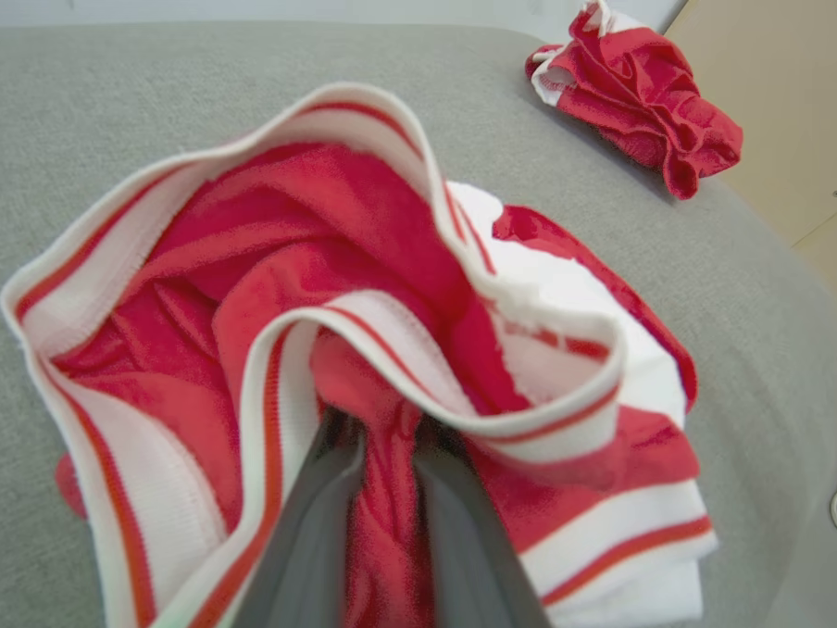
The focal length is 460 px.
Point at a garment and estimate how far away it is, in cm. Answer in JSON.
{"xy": [611, 77], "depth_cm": 32.3}
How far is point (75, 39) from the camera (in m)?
0.251
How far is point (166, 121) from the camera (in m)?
0.230
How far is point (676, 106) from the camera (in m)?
0.358
